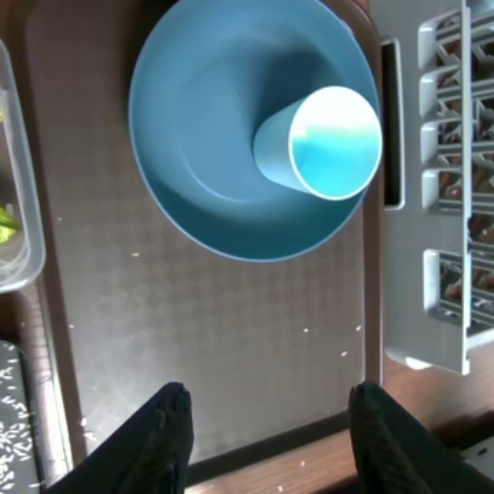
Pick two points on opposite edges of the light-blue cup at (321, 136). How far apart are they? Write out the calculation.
Actual span ≈ 7.6 cm
Edges: (303, 192), (338, 86)
Span in pixels = sqrt((338 - 303)^2 + (192 - 86)^2) = 112 px
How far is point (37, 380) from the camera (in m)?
0.33
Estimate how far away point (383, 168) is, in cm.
42.2
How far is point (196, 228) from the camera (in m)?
0.33
